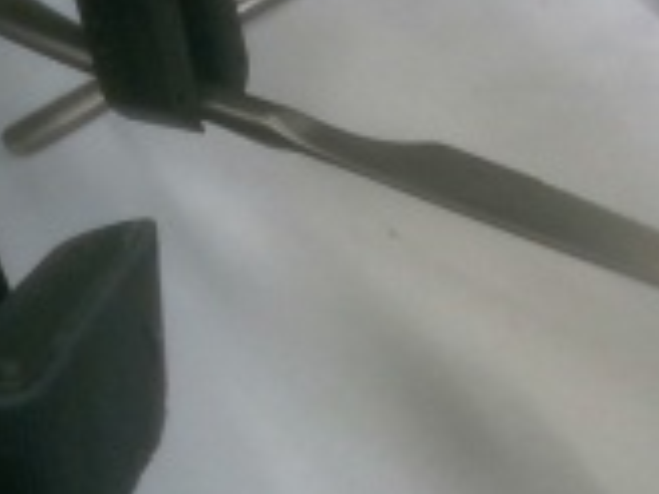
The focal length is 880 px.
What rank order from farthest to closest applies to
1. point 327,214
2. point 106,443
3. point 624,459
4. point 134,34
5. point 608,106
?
point 608,106 → point 327,214 → point 624,459 → point 134,34 → point 106,443

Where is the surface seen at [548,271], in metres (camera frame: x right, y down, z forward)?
(0.062, 0.007, 0.246)

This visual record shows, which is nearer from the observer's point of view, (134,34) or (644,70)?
(134,34)

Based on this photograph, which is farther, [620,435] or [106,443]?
[620,435]

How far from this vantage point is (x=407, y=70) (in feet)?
0.967

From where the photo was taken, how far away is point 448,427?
0.721 ft

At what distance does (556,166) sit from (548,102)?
0.028 m

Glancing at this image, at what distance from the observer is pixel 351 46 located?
0.991ft

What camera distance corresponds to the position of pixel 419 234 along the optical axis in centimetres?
25.4

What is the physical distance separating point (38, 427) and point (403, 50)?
25.1 centimetres

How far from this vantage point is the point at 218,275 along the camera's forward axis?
247 millimetres

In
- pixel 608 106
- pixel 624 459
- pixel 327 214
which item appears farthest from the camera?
pixel 608 106

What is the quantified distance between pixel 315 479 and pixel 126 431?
0.133 m

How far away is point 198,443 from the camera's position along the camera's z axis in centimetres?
21.9

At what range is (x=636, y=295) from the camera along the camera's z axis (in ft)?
0.790

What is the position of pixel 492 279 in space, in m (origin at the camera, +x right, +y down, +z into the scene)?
(0.046, 0.009, 0.246)

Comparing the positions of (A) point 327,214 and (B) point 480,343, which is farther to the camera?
(A) point 327,214

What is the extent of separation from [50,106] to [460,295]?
14.5cm

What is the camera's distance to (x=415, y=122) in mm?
281

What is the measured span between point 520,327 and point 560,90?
9.4 cm

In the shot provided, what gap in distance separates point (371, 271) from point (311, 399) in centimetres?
4.3

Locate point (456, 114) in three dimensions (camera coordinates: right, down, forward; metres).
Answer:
(0.041, -0.043, 0.282)

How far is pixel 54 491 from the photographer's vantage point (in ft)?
0.227
